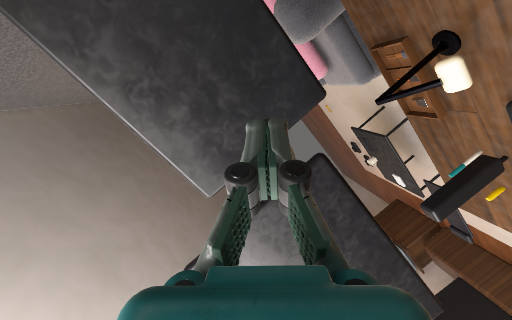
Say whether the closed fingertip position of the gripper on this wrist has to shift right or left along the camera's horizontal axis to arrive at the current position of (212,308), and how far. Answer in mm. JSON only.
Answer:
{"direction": "left", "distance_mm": 16}

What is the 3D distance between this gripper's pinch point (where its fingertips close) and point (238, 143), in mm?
335

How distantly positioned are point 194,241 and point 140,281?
1.183 meters

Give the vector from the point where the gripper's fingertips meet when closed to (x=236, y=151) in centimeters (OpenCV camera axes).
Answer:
(-4.7, -1.0, 33.5)

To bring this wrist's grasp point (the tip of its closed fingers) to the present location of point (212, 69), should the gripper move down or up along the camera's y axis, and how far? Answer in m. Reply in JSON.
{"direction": "up", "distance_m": 0.158}

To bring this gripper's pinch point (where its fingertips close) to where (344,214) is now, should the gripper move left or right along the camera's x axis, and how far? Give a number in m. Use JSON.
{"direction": "right", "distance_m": 0.208}

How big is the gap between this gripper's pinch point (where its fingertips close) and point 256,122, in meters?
0.016

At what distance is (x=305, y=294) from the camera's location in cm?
5.1

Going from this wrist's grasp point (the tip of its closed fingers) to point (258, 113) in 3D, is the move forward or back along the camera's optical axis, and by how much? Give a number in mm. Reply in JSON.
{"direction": "forward", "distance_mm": 320}

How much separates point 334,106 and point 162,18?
4048 millimetres

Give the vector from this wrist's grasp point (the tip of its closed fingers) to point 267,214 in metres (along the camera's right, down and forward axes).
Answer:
(0.019, 0.131, 0.387)

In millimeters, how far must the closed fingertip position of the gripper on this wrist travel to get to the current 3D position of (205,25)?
358

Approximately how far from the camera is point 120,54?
38.9 centimetres

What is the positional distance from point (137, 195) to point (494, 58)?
10.487 ft

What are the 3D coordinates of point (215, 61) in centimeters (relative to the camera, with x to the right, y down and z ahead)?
(-7.3, -17.9, 41.6)

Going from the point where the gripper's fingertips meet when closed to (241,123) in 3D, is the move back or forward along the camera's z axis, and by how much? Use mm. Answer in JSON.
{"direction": "forward", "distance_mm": 320}

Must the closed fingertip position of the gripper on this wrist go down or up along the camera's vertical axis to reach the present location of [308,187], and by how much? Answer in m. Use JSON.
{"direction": "down", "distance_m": 0.019}

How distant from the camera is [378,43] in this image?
90.2 centimetres

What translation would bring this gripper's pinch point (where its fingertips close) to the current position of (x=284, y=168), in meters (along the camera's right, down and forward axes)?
(0.006, 0.011, -0.034)

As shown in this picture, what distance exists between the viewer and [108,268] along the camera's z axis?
186.8 centimetres
